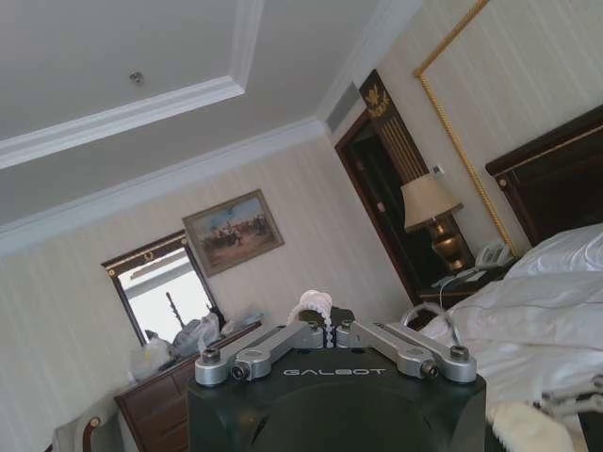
Input: Tell me which of the bed at [528, 312] and the framed painting at [234, 232] sits nearer to the lens.
Output: The nearer one is the bed.
Input: Please compute the straight-line distance between the lit lamp at [431, 202] and the framed painting at [234, 232]. A rough figure will do.
Output: About 1.9 m, straight-line.
Input: Check whether the framed painting at [234, 232] measures more than 0.4 m from side to side. Write 1 for yes and 0 for no.
Output: 1
Input: distance from camera to the lit lamp at [431, 202]? A rough figure will do.
Output: Maybe 2.6 m.
